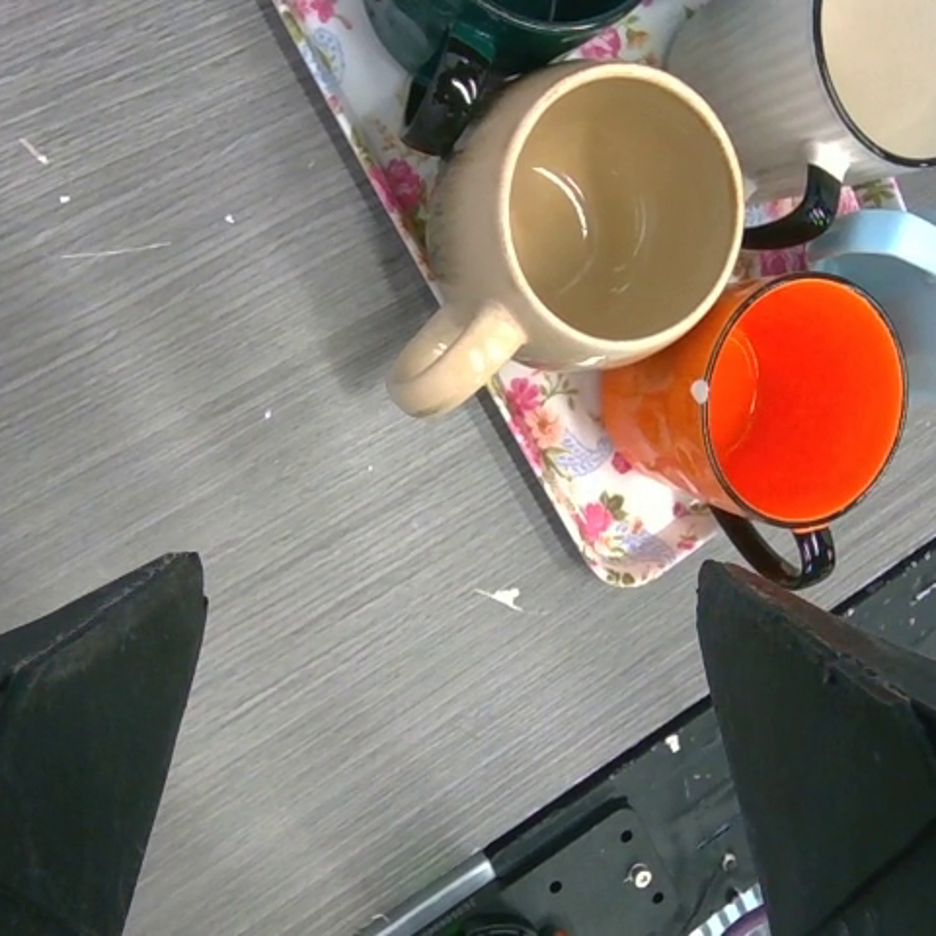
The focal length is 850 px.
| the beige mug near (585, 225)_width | 0.102 meters |
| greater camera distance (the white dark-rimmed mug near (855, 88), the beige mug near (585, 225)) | The beige mug |
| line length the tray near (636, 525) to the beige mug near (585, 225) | 0.133 meters |
